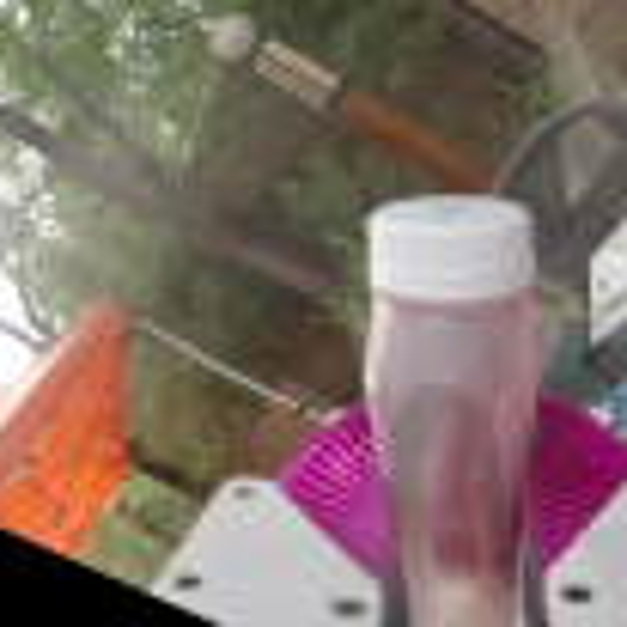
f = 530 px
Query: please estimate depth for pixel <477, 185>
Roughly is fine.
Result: approximately 8 ft
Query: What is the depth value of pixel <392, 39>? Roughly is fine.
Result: approximately 8 ft
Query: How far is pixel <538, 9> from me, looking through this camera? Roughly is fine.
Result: approximately 9 ft
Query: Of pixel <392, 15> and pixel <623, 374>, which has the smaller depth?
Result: pixel <623, 374>
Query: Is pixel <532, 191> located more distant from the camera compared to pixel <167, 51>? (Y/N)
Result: N
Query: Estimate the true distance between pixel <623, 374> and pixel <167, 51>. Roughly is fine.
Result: approximately 10 ft
